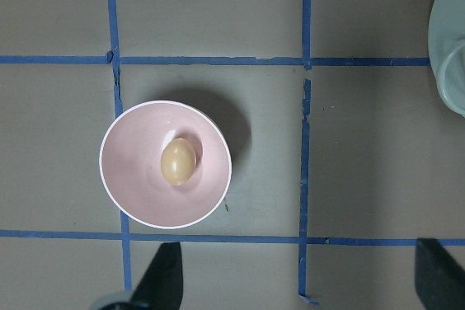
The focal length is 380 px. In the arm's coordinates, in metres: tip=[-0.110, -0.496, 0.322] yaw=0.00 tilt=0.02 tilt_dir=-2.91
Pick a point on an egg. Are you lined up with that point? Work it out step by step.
Egg: pixel (178, 161)
Where the gripper would land: (283, 127)
Offset right in the image ≈ -0.127 m
Offset up in the image ≈ -0.031 m
Image right, in the arm's axes = (cos(yaw), sin(yaw)) = (cos(0.00), sin(0.00)) = (1.000, 0.000)
Image up, in the arm's axes = (-sin(yaw), cos(yaw)) = (0.000, 1.000)
Move = offset right · image right + offset up · image up = -0.127 · (1.000, 0.000) + (-0.031) · (0.000, 1.000) = (-0.127, -0.031) m
New position = tip + move = (-0.110, -0.496) + (-0.127, -0.031) = (-0.237, -0.527) m
Length of the move = √((-0.127)² + (-0.031)²) = 0.131 m
Lined up (within 0.02 m)? 0.131 ≥ 0.02, so no
